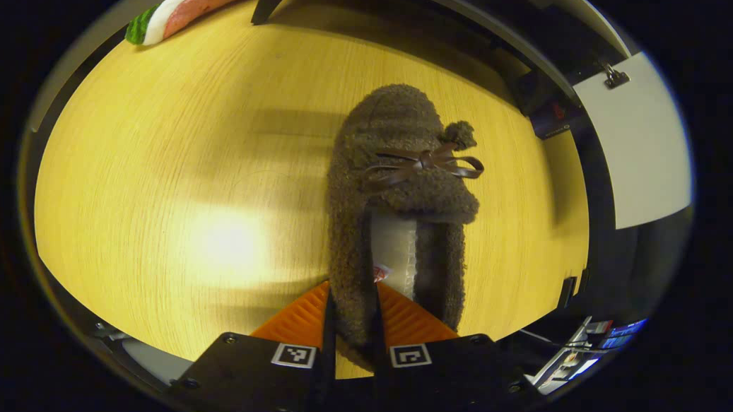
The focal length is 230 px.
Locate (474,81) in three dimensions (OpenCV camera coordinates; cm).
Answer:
(17.4, -21.7, 27.3)

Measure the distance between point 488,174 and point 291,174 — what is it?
215mm

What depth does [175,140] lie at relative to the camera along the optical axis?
13.3cm

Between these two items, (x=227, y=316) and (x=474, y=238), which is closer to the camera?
(x=227, y=316)

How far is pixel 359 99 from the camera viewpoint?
197mm

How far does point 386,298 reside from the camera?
0.381 feet

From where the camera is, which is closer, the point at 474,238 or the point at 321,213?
the point at 321,213

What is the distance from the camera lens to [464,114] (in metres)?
0.243

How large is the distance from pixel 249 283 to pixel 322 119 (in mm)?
165

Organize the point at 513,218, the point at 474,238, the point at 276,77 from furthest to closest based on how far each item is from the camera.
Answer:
1. the point at 513,218
2. the point at 474,238
3. the point at 276,77

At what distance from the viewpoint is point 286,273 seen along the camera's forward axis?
15.0 cm

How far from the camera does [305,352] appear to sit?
0.213 ft

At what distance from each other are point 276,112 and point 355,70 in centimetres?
10.5

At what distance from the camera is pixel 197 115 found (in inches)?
5.60

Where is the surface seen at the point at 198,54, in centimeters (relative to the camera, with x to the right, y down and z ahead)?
(-18.8, -19.1, 14.1)

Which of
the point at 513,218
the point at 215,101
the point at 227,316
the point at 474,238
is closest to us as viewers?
the point at 227,316

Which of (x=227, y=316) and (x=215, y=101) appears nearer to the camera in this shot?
(x=227, y=316)

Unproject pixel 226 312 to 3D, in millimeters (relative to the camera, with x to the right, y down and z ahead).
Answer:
(-104, 94, 129)

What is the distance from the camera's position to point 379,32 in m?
0.227

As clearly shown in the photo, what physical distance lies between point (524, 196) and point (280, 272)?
31.3 cm

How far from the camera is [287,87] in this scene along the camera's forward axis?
0.175m

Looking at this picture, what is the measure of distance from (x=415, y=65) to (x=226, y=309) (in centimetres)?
35.8

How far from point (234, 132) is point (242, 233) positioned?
0.308 feet
